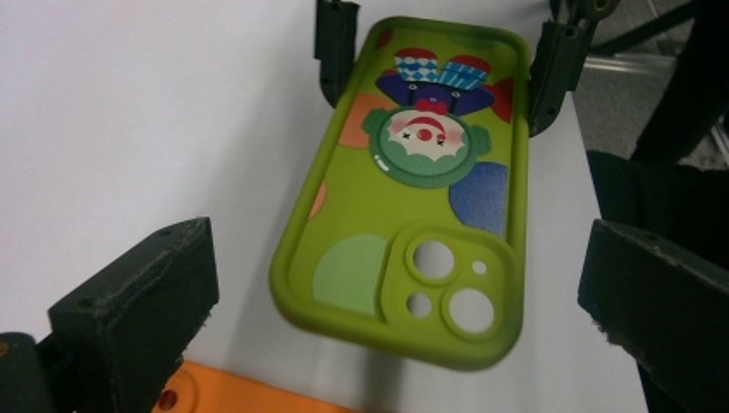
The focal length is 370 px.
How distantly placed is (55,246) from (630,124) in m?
1.353

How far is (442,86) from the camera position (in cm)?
15.4

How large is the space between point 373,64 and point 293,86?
0.118m

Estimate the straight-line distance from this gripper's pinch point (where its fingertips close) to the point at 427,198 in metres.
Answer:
0.019

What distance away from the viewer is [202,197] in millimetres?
216

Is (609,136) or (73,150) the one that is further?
(609,136)

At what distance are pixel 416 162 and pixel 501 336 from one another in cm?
6.3

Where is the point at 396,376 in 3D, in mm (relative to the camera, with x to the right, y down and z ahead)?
(15, 78, 172)

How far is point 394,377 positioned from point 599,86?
133.3cm

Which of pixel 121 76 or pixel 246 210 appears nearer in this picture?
pixel 246 210

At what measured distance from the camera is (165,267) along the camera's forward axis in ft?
0.221

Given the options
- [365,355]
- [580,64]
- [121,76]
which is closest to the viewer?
[580,64]

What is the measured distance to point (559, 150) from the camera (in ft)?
0.800

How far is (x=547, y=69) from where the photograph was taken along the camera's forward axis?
5.15 inches

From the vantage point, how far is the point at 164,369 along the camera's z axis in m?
0.067

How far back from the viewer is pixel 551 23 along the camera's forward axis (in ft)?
0.427

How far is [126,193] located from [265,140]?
0.282 feet

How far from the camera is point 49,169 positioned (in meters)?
0.222

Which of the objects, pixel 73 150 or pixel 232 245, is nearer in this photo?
pixel 232 245

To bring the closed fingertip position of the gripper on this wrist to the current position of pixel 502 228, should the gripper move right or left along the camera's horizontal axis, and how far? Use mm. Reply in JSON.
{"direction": "right", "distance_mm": 35}

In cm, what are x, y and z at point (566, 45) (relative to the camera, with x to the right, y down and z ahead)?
(6.9, -5.5, 12.6)

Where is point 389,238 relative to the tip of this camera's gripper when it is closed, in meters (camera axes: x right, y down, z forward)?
(-0.002, 0.002, 0.003)

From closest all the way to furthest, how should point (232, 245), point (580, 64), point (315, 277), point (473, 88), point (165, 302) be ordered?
point (165, 302), point (315, 277), point (580, 64), point (473, 88), point (232, 245)

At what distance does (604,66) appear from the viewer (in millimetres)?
1225

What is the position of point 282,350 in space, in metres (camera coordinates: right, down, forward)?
(-0.039, 0.068, 0.176)

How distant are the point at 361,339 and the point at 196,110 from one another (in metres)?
0.210

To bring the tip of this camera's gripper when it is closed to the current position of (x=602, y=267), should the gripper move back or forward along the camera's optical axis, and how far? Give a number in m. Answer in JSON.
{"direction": "back", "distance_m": 0.031}
